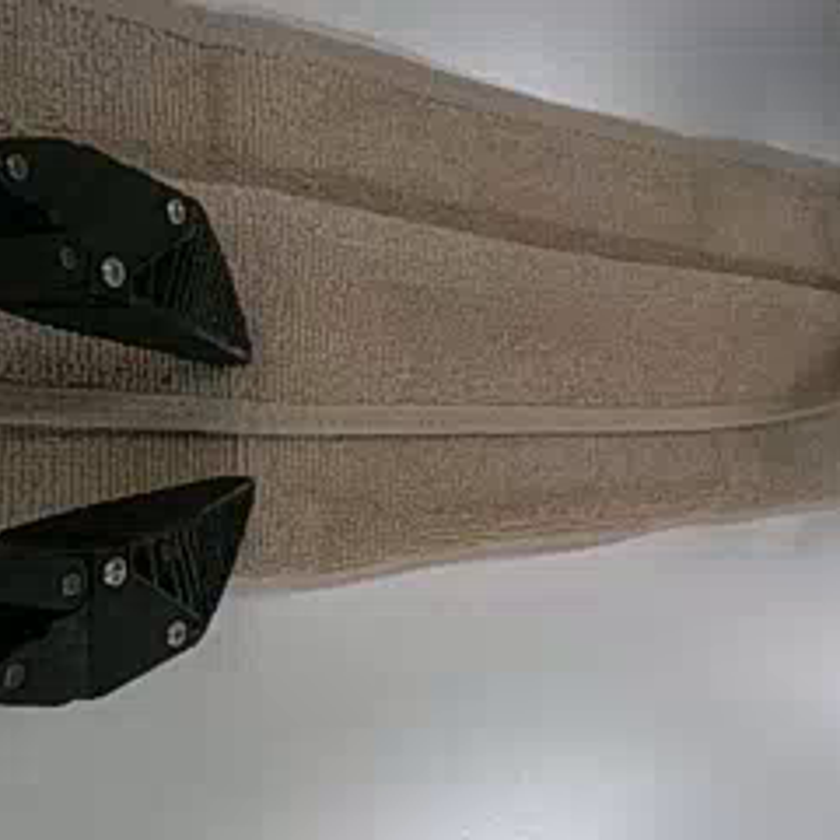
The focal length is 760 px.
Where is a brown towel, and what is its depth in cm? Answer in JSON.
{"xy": [621, 327], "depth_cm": 28.7}
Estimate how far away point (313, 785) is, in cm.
23.3
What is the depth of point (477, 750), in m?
0.268
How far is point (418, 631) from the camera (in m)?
0.253
